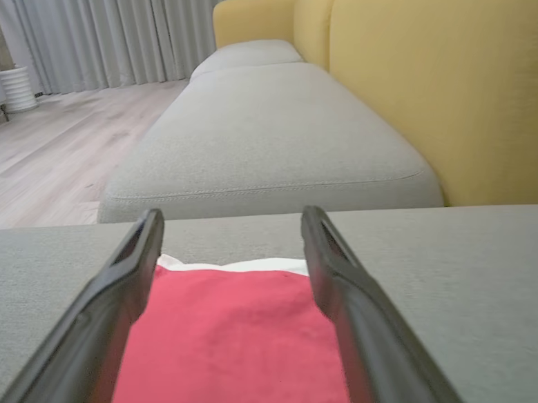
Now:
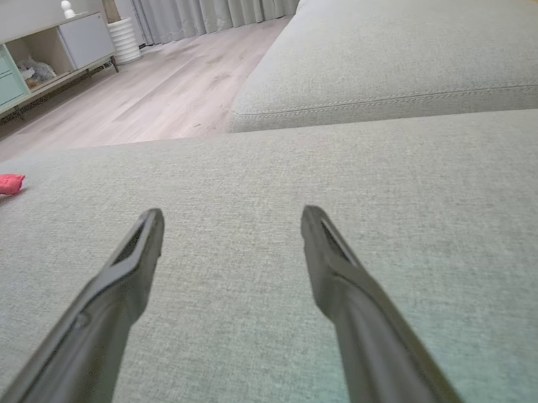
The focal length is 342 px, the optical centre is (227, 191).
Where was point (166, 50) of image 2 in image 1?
[65, 101]
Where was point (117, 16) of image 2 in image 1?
[11, 63]
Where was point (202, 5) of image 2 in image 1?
[105, 61]
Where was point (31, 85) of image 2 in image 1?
out of view
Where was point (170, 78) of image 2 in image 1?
[66, 132]
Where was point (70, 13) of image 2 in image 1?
out of view
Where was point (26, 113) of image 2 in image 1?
out of view
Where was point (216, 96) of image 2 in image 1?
[112, 155]
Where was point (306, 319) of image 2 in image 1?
out of view
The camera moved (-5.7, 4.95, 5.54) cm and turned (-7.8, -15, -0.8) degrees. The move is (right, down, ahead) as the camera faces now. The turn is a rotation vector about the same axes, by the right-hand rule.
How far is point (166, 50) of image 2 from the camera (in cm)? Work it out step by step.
In image 1: (65, 101)
Lens distortion: small
Corrected for the turn = (65, 101) rotated by (7.8, 15, 0.8) degrees = (162, 57)
Disparity in y = 57 − 50 = 7 px, too small to triangulate
Depth by eye ≈ 334.0 cm
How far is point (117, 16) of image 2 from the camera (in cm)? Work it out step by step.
In image 1: (11, 63)
Lens distortion: small
Corrected for the turn = (11, 63) rotated by (7.8, 15, 0.8) degrees = (114, 24)
Disparity in y = 24 − 16 = 8 px, too small to triangulate
Depth by eye ≈ 309.2 cm
